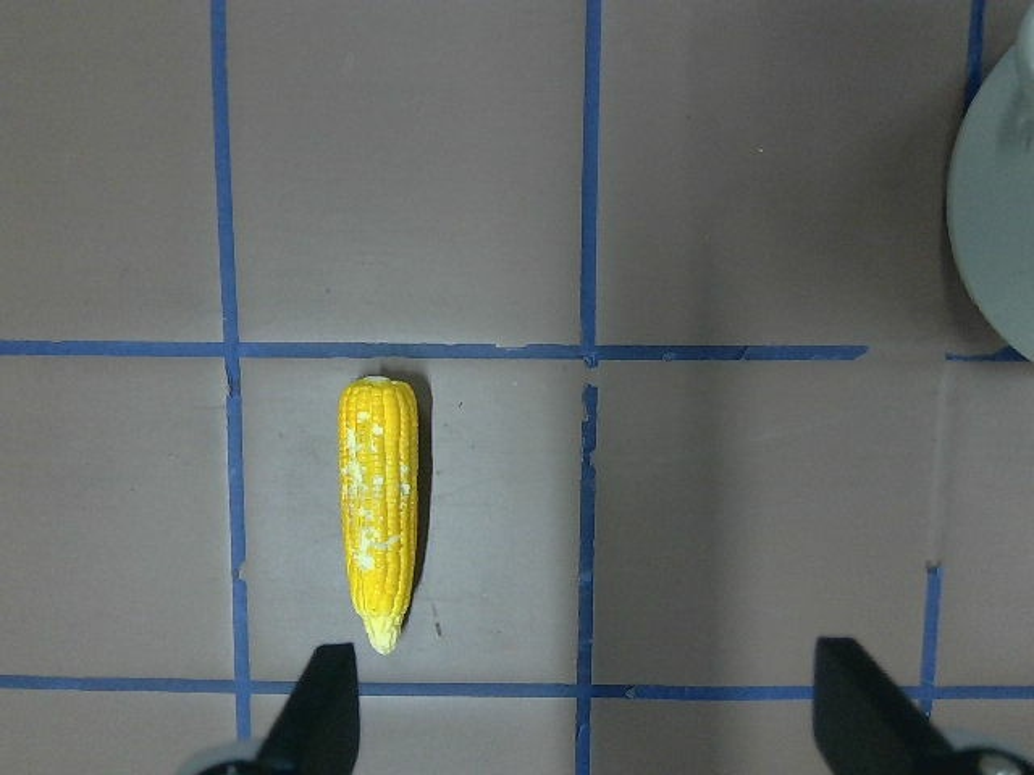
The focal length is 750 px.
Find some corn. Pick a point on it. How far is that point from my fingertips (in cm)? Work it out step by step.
Where the fingertips would meet: pixel (579, 658), depth ≈ 16.0 cm
Corn: pixel (378, 404), depth ≈ 46.4 cm
Ahead = object depth - fingertip depth = 46.4 - 16.0 = 30.4 cm
Right of the fingertips ≈ -10.2 cm
Down from the fingertips ≈ -4.7 cm
Total distance = √(ahead² + right² + down²) = √(30.4² + (-10.2)² + (-4.7)²) = 32.4 cm
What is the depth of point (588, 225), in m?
0.483
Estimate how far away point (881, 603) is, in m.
0.512
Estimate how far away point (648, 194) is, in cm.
48.1
